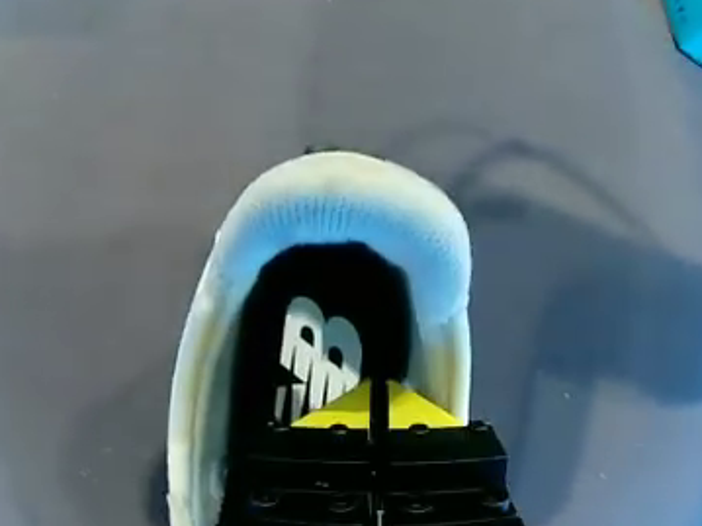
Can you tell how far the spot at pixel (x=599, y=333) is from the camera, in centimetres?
20.0 centimeters
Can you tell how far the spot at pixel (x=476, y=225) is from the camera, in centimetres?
19.2 centimeters
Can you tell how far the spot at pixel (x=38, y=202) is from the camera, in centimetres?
15.9 centimeters
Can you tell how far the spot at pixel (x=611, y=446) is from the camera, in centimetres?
19.7 centimeters
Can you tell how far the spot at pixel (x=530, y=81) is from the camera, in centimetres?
20.7 centimeters
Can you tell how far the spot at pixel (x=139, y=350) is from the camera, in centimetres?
16.3 centimeters
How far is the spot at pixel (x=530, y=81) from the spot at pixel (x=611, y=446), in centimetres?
22.8 centimeters
